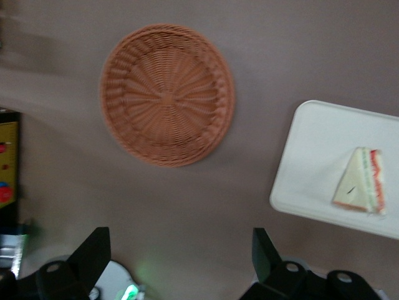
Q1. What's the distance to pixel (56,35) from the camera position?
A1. About 56.4 cm.

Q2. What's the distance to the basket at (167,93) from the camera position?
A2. About 54.5 cm.

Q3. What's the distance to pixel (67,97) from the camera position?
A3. About 59.6 cm.

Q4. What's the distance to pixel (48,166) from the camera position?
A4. About 65.1 cm.

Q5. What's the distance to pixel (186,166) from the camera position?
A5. About 59.6 cm.

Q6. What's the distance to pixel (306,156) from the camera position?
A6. About 54.8 cm.

